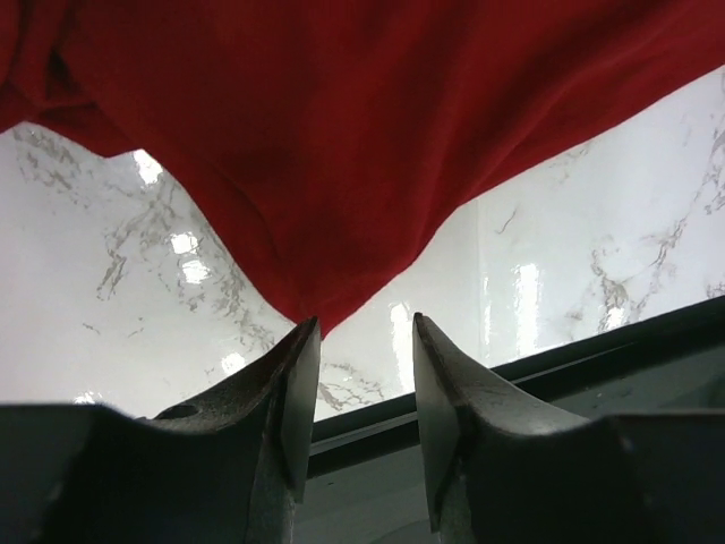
Prompt: Depth of pixel <698, 139> from the viewer?
Response: ~0.183 metres

Prompt: Distance of pixel <327, 359> relative to pixel <565, 144>?
Response: ~0.126 metres

Prompt: How far from the camera would you say pixel <286, 288> is?
Response: ~0.161 metres

Prompt: How far is it from pixel <670, 224> over to pixel <369, 485>?
Response: ~0.197 metres

